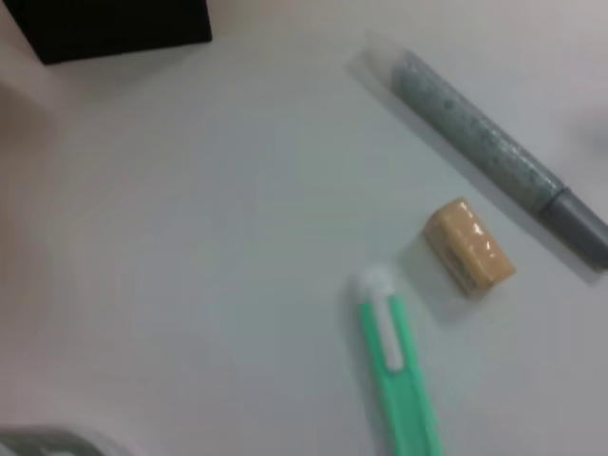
Under 110 millimeters from the camera, the spot at pixel (99, 413)? Nope.
Compute the depth of the spot at pixel (483, 137) in camera coordinates. About 217 millimeters.
Give the 3D distance separating the spot at pixel (82, 286) and the spot at pixel (99, 413). About 45 millimeters.
Is the spot at pixel (419, 248) more distant from the camera than 97 millimeters? Yep.
How far back from the lens is the spot at pixel (82, 286)? About 208 millimeters.
